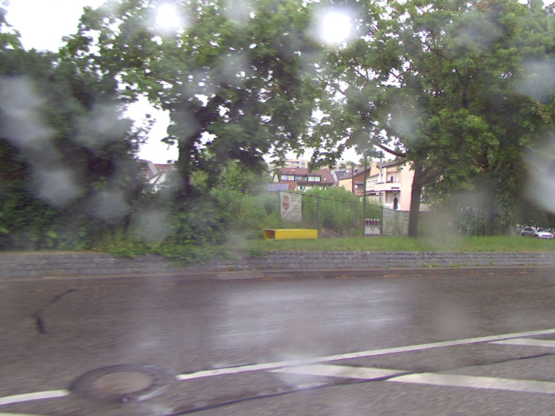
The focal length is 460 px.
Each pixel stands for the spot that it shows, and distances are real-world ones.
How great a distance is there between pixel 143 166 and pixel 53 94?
7.03ft

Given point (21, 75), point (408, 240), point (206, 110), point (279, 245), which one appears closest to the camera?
point (21, 75)

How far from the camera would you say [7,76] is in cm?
782

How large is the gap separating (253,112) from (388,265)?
163 inches

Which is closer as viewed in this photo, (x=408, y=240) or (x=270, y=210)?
(x=408, y=240)

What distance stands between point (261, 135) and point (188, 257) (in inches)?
98.5

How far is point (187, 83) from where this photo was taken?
8299 mm

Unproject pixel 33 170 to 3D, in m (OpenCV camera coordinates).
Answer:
(-4.23, -0.64, 7.77)

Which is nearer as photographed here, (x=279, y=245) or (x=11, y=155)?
(x=11, y=155)

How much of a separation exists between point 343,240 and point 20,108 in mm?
7228

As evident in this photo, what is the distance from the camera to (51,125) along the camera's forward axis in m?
7.33

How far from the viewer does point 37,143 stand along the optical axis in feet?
24.8

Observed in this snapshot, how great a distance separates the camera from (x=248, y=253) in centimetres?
887

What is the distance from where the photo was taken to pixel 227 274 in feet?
26.8

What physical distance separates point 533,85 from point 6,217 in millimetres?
14503

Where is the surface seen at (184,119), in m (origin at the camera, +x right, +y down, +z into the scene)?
(-1.75, -1.59, 8.52)

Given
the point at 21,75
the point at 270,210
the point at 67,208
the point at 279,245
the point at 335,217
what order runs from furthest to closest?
the point at 335,217 → the point at 270,210 → the point at 279,245 → the point at 67,208 → the point at 21,75

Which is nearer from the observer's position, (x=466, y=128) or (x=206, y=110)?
(x=206, y=110)

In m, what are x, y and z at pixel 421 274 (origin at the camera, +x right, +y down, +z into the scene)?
(2.84, 1.26, 9.39)

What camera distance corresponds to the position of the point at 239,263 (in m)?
8.60

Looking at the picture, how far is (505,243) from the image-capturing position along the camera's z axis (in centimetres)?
1283

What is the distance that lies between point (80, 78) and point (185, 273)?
376cm

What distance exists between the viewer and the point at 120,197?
8810 millimetres
